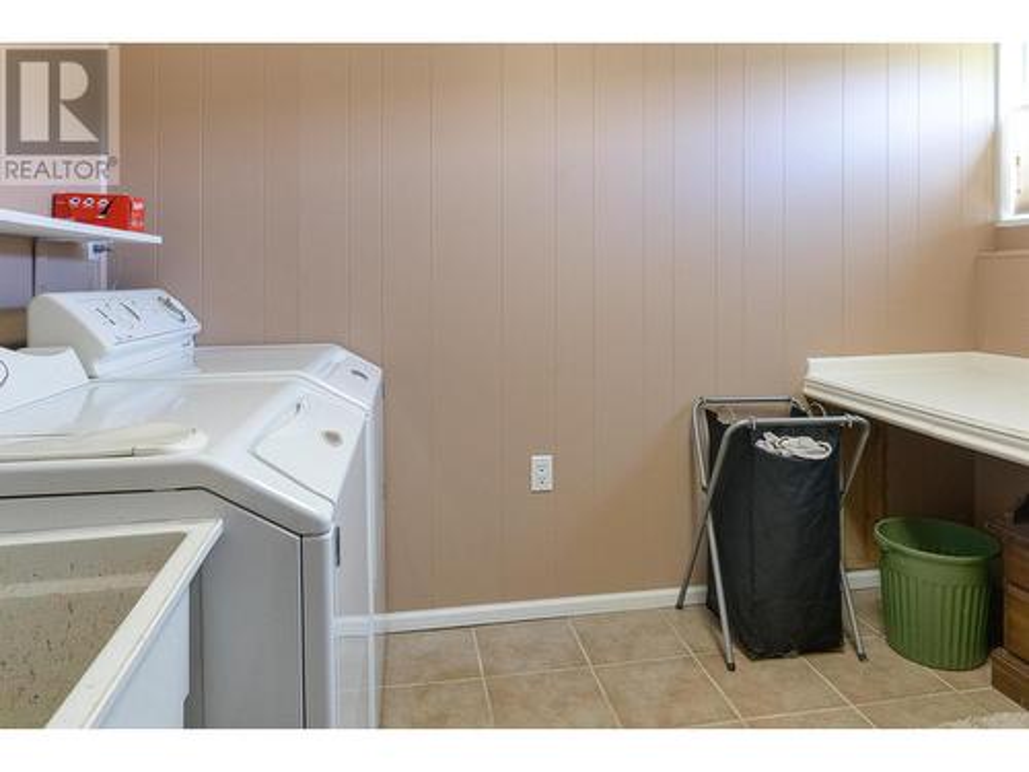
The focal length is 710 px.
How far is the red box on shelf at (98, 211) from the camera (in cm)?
178.9
